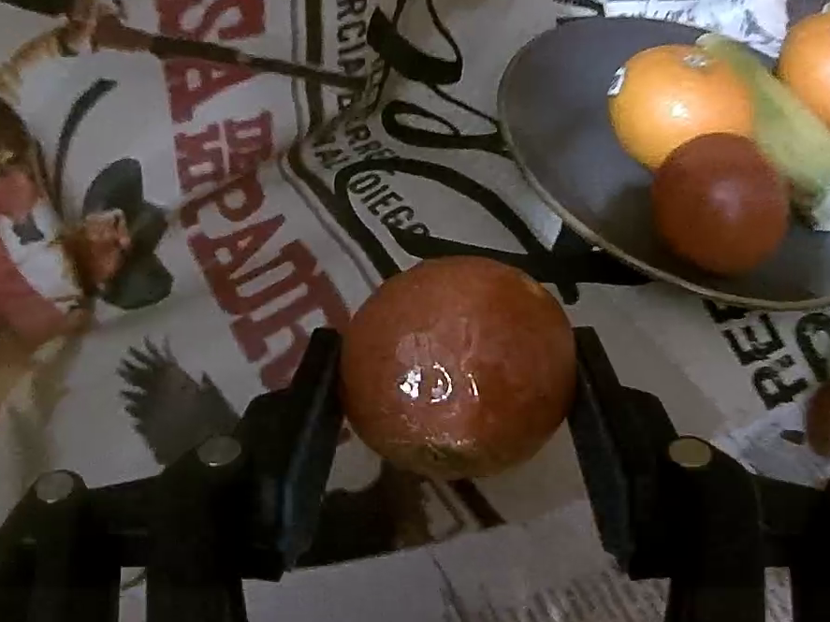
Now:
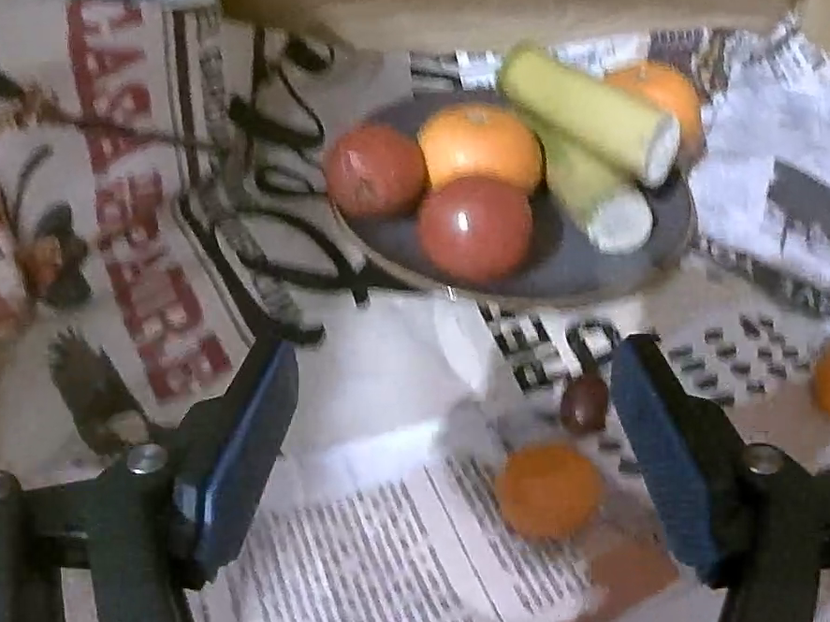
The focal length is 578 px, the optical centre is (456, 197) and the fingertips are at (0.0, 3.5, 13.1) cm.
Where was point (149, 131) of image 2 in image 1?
[258, 56]
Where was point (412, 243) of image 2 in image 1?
[635, 217]
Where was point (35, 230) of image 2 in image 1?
[85, 200]
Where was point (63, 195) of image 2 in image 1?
[127, 148]
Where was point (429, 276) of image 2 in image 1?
[654, 261]
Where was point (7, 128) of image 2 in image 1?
[44, 55]
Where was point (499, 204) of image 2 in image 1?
[761, 176]
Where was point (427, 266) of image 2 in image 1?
[656, 248]
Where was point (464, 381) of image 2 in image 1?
[706, 393]
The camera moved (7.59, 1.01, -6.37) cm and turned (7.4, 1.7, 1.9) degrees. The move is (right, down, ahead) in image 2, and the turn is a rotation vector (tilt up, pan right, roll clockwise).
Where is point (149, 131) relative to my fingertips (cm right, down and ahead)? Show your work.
Same point in image 1: (258, 56)
Lens distortion: too large to triangulate
Depth: about 25.7 cm
Right of the camera: about -15.3 cm
Down from the camera: about -3.3 cm
Offset = (right, down, depth) - fingertips = (-15.3, -3.3, 25.7) - (0.0, 3.5, 13.1) = (-15.3, -6.8, 12.6) cm
Between the fingers? no
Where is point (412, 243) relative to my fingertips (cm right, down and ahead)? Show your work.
Same point in image 1: (635, 217)
Lens distortion: small
Without the rotation = (635, 217) rotated by (-7.4, -1.7, -1.9) degrees = (620, 286)
Disparity in x = 620 - 412 = 208 px
Pixels from centre = 620 - 456 = 164 px
Depth = (focal length * move right - pixels from centre * move ahead) / disparity = (578 * 7.59 - 164 * (-6.37)) / 208 = (4387.02 - (-1044.68)) / 208 = 5431.7 / 208 = 26.1 cm
Right of the camera = (x - centre x) * depth / focal length = (412 - 456) * 26.1 / 578 = -2.0 cm
Down from the camera = (y - centre y) * depth / focal length = (243 - 197) * 26.1 / 578 = 2.1 cm
Offset = (right, down, depth) - fingertips = (-2.0, 2.1, 26.1) - (0.0, 3.5, 13.1) = (-2.0, -1.4, 13.0) cm
Between the fingers? no
